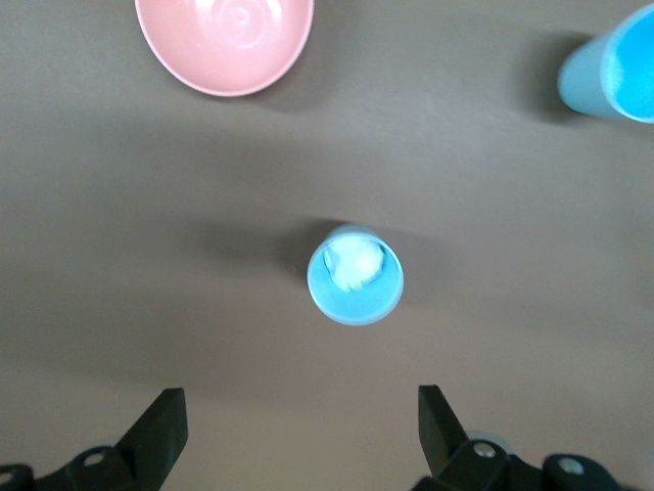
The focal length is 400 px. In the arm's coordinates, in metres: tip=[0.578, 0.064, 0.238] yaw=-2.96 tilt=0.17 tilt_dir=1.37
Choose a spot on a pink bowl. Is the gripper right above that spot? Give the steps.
Pink bowl: pixel (230, 48)
Spot straight below the gripper: (330, 249)
Error right in the image ≈ -0.084 m
Error up in the image ≈ 0.174 m
Image right, in the arm's axes = (cos(yaw), sin(yaw)) = (cos(-2.96), sin(-2.96)) = (-0.984, -0.181)
Image up, in the arm's axes = (-sin(yaw), cos(yaw)) = (0.181, -0.984)
Move = error right * image right + error up * image up = -0.084 * (-0.984, -0.181) + 0.174 * (0.181, -0.984) = (0.114, -0.156) m
Goal = tip + move = (0.578, 0.064) + (0.114, -0.156) = (0.692, -0.092) m
Distance to move = sqrt(0.114^2 + (-0.156)^2) = 0.193 m
Lined up (within 0.02 m)? 0.193 >= 0.02, so no
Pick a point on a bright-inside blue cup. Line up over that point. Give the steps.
Bright-inside blue cup: pixel (366, 306)
Spot straight below the gripper: (330, 249)
Error right in the image ≈ 0.033 m
Error up in the image ≈ -0.046 m
Image right, in the arm's axes = (cos(yaw), sin(yaw)) = (cos(-2.96), sin(-2.96)) = (-0.984, -0.181)
Image up, in the arm's axes = (-sin(yaw), cos(yaw)) = (0.181, -0.984)
Move = error right * image right + error up * image up = 0.033 * (-0.984, -0.181) + (-0.046) * (0.181, -0.984) = (-0.041, 0.039) m
Goal = tip + move = (0.578, 0.064) + (-0.041, 0.039) = (0.537, 0.103) m
Distance to move = sqrt((-0.041)^2 + 0.039^2) = 0.057 m
Lined up already (within 0.02 m)? 0.057 >= 0.02, so no
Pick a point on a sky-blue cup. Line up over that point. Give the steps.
Sky-blue cup: pixel (605, 60)
Spot straight below the gripper: (330, 249)
Error right in the image ≈ 0.197 m
Error up in the image ≈ 0.152 m
Image right, in the arm's axes = (cos(yaw), sin(yaw)) = (cos(-2.96), sin(-2.96)) = (-0.984, -0.181)
Image up, in the arm's axes = (-sin(yaw), cos(yaw)) = (0.181, -0.984)
Move = error right * image right + error up * image up = 0.197 * (-0.984, -0.181) + 0.152 * (0.181, -0.984) = (-0.166, -0.185) m
Goal = tip + move = (0.578, 0.064) + (-0.166, -0.185) = (0.412, -0.121) m
Distance to move = sqrt((-0.166)^2 + (-0.185)^2) = 0.249 m
Lined up already (within 0.02 m)? 0.249 >= 0.02, so no
